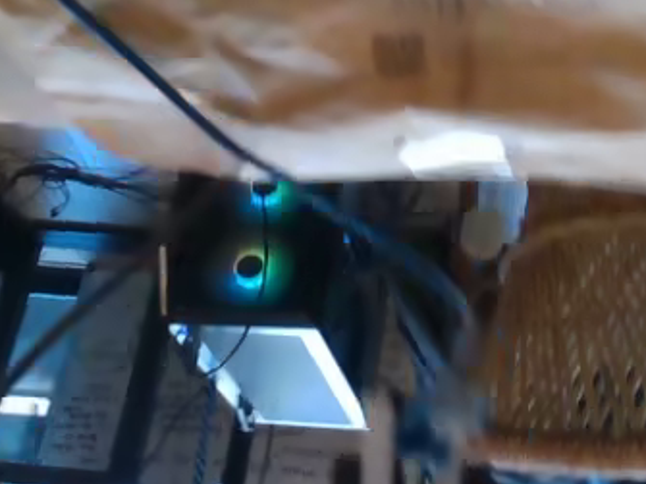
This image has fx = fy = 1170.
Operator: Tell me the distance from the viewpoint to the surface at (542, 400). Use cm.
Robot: roughly 137.4 cm
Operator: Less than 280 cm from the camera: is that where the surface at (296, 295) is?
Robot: yes
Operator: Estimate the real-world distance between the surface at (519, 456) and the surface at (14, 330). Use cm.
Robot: roughly 151.5 cm
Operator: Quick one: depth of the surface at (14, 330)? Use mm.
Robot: roughly 2554 mm
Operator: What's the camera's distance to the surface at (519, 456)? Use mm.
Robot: roughly 1326 mm
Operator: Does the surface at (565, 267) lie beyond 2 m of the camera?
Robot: no
